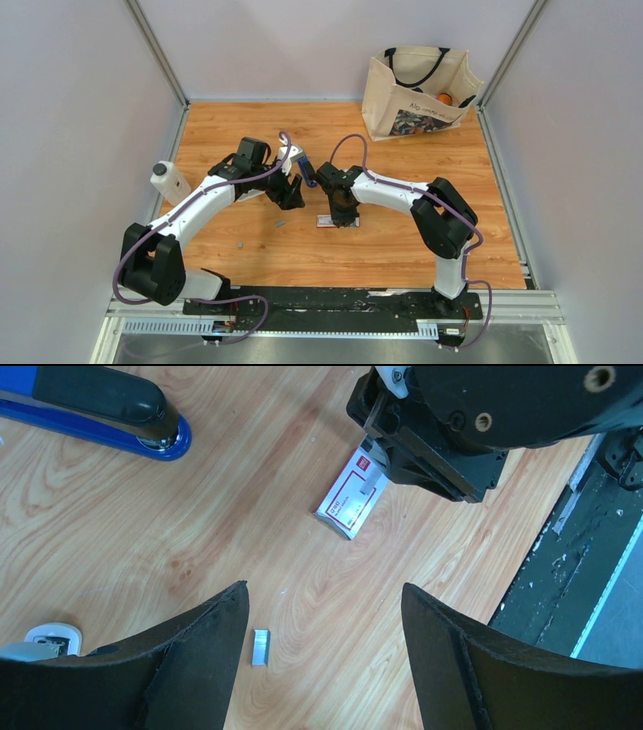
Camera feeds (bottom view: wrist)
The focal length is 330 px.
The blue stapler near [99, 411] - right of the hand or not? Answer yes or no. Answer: no
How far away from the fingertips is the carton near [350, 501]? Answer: 5.3 inches
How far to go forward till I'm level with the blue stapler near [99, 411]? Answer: 3.3 inches
